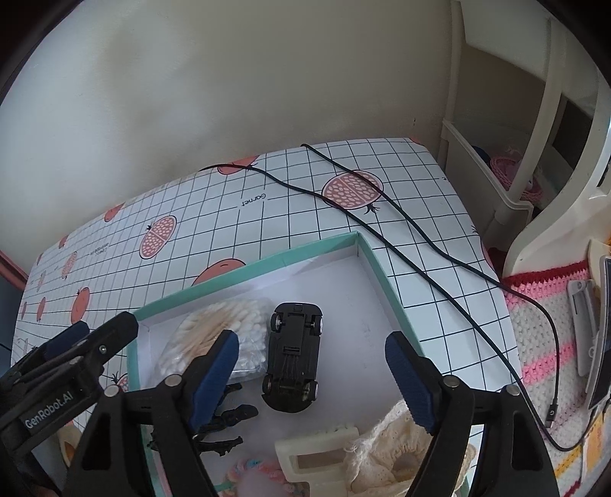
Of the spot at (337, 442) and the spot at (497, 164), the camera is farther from the spot at (497, 164).
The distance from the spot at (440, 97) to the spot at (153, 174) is 22 inches.
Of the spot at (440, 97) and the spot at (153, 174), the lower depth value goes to the spot at (440, 97).
